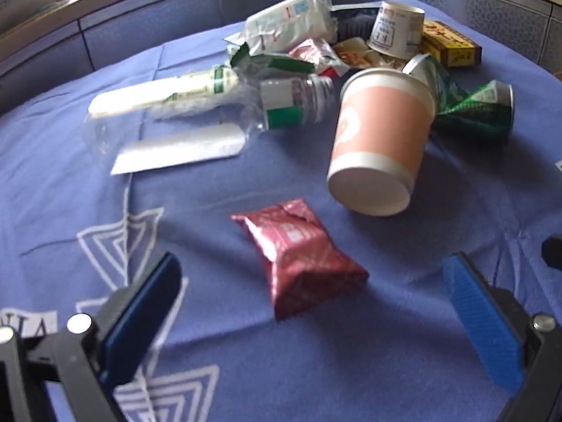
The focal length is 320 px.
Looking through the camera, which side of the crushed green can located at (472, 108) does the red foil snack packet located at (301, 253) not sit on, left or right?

right

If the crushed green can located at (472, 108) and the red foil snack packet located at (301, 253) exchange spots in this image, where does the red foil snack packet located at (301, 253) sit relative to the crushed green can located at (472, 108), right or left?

right

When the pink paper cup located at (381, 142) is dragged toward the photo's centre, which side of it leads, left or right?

left

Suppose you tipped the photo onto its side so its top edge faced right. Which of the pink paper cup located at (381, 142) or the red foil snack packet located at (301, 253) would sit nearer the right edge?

the pink paper cup

